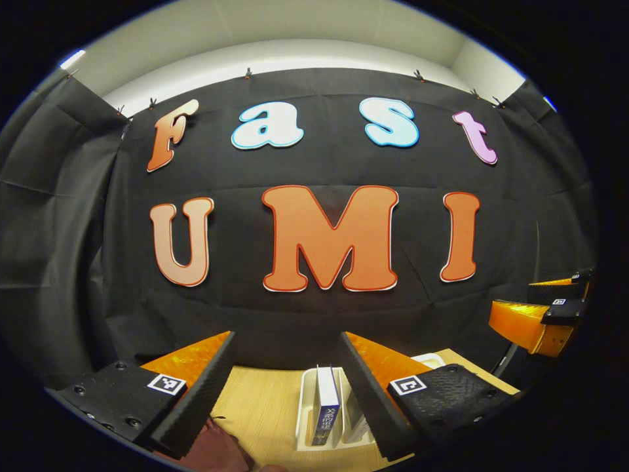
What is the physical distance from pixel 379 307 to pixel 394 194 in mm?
375

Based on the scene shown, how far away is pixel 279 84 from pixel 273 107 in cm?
16.9

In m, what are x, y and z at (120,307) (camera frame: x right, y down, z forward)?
(-0.779, 0.338, 0.530)

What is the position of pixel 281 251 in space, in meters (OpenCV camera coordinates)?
(-0.090, 0.048, 0.566)

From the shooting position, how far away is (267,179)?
58.3 centimetres

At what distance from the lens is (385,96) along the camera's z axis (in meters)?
0.605

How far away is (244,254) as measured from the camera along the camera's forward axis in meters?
0.576

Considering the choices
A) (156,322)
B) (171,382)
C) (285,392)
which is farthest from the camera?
(156,322)

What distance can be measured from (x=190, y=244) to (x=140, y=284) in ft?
1.190

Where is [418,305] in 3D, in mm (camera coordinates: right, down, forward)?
(329, 238, 562)

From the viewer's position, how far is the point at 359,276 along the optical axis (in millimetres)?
567

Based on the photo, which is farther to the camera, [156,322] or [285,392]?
[156,322]

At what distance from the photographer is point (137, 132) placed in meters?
0.623

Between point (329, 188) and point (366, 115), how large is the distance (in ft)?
1.182

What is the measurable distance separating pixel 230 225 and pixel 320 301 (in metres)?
0.363

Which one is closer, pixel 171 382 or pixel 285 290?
pixel 171 382

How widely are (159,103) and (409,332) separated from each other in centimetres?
154.3

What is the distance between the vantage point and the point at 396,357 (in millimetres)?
99

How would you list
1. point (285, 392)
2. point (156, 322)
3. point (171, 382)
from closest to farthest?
point (171, 382) → point (285, 392) → point (156, 322)

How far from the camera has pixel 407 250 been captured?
56.4 centimetres

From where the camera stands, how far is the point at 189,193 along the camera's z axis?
0.593m

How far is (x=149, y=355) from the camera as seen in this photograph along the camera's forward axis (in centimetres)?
51.6

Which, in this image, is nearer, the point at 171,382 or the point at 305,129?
the point at 171,382
